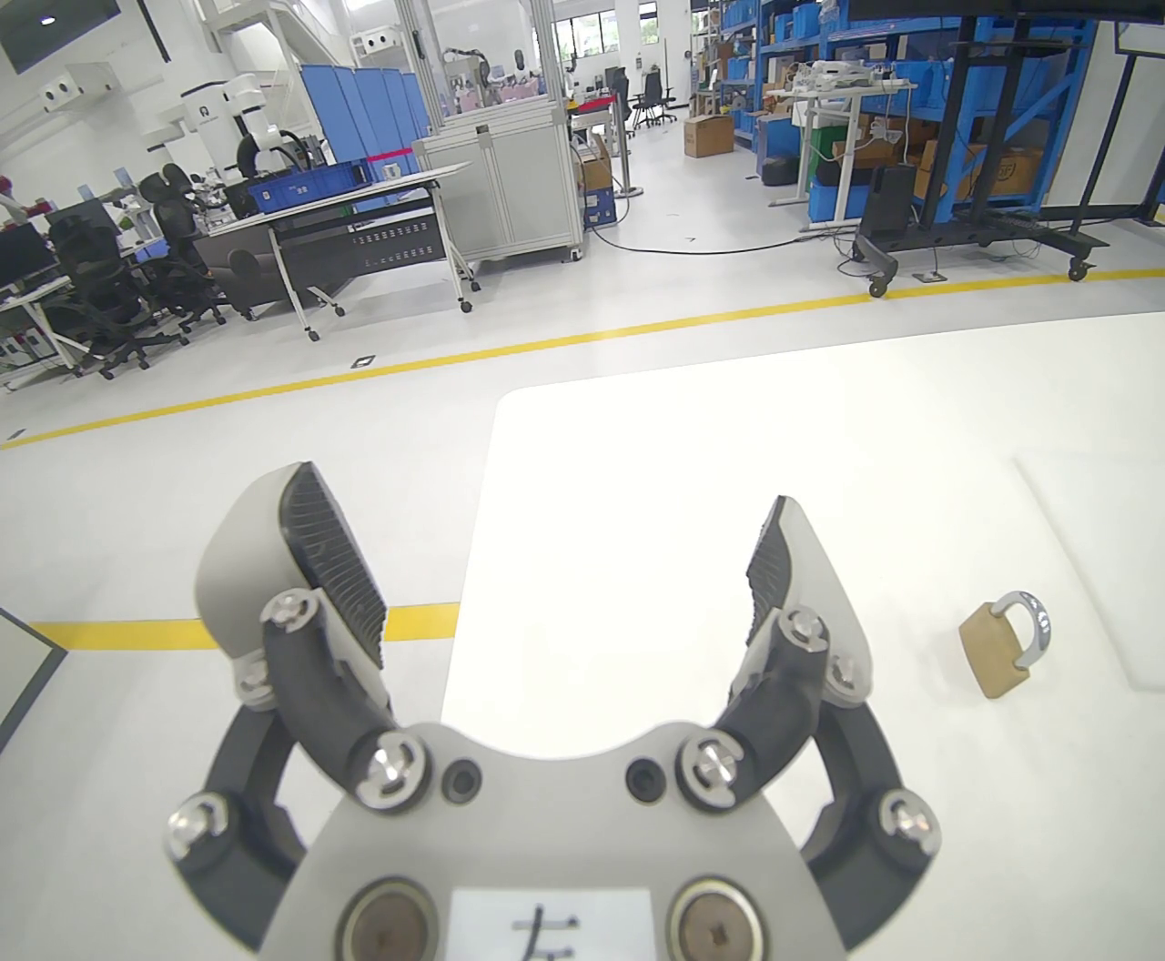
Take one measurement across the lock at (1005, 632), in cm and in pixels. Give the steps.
True size ≈ 4.1 cm
Edges: (992, 603), (1026, 678)
Size in the image = sqrt((1026 - 992)^2 + (678 - 603)^2) = 82 px
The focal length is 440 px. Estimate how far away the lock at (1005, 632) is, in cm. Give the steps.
Depth = focal length * true size / size in the image = 440 * 4.1 / 82 = 22.0 cm
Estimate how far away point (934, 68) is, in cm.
208.6
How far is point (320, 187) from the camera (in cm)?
227.3
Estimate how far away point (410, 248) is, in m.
2.536
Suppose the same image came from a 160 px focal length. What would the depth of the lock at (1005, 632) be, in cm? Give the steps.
Depth = focal length * true size / size in the image = 160 * 4.1 / 82 = 8.0 cm
